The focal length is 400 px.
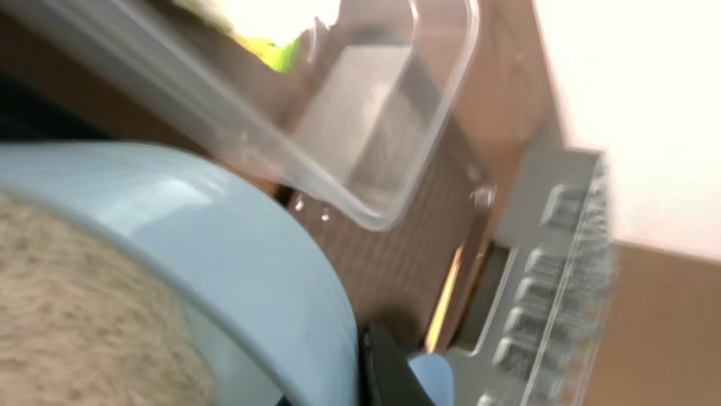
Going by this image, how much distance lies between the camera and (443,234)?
428mm

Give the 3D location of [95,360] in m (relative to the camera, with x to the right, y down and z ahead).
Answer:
(-0.067, 0.040, 0.099)

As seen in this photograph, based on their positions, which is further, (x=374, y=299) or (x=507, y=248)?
(x=507, y=248)

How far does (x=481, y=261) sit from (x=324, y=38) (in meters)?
0.39

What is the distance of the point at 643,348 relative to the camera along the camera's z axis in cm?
94.7

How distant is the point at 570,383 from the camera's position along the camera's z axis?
2.666ft

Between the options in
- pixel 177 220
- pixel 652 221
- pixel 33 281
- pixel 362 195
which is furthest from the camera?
pixel 652 221

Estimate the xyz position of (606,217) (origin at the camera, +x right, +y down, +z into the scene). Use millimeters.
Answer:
(417, 25, 679)

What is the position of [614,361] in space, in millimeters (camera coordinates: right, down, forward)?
(612, 381, 964)

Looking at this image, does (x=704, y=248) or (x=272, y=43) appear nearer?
(x=272, y=43)

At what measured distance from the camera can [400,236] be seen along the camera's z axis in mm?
364

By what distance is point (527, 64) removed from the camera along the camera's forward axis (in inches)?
20.84

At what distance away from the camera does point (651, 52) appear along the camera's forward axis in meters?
0.51

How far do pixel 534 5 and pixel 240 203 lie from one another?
549mm

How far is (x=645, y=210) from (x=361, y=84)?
34.52 inches

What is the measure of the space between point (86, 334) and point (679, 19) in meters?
0.61

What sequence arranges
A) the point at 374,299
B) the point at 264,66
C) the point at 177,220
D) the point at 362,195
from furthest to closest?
the point at 374,299
the point at 264,66
the point at 362,195
the point at 177,220

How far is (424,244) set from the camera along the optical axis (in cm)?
40.2

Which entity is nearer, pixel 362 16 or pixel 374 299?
pixel 362 16

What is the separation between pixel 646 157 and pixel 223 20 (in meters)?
0.77

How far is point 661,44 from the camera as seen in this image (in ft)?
1.62

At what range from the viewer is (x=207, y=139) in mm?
206
